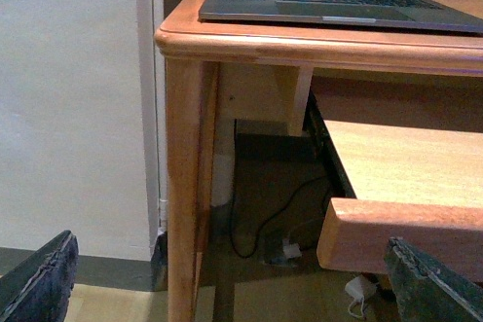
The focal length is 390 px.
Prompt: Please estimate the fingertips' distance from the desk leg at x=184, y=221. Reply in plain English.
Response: The gap between the jaw tips and the desk leg at x=184, y=221 is about 39.7 cm.

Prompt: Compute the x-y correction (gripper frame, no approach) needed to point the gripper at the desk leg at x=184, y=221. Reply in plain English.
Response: The in-plane displacement from the gripper axis to the desk leg at x=184, y=221 amounts to 2.3 cm to the left and 23.8 cm down.

